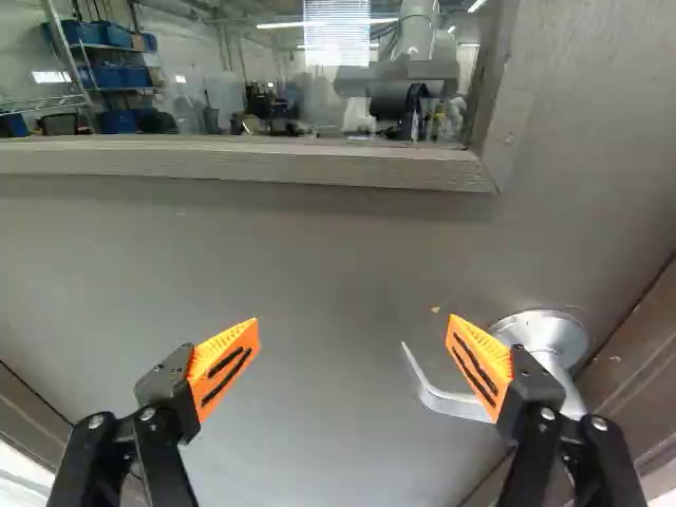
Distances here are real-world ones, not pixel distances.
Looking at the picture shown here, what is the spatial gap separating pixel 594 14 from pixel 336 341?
0.951ft

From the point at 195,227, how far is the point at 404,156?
0.595ft

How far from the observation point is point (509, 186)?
16.4cm

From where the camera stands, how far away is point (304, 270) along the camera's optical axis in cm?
22.5

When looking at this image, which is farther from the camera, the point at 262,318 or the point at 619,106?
the point at 262,318

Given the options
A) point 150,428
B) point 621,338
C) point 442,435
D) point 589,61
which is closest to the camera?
point 150,428

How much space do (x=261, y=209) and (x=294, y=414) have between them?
0.31 meters

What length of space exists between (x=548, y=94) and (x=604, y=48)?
3.1 centimetres

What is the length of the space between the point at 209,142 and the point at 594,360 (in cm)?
37.7

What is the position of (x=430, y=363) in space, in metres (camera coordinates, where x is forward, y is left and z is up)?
(0.267, -0.088, -0.105)

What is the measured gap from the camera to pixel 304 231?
205mm

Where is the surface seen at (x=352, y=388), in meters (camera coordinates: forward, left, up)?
(0.311, -0.006, -0.153)

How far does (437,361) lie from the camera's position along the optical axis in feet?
0.86

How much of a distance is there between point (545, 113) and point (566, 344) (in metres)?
0.19

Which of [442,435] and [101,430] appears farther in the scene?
[442,435]

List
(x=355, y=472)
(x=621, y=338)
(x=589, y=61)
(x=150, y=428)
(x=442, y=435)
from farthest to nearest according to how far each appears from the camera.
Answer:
1. (x=355, y=472)
2. (x=442, y=435)
3. (x=621, y=338)
4. (x=589, y=61)
5. (x=150, y=428)

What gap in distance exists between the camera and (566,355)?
0.717 feet

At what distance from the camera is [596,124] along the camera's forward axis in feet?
0.46

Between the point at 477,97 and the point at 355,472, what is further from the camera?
the point at 355,472

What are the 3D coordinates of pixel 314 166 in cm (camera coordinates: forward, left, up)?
(16.5, 2.2, 6.5)

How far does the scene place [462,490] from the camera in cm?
43.4

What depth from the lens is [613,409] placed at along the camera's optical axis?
0.695ft

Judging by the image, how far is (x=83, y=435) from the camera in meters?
0.09
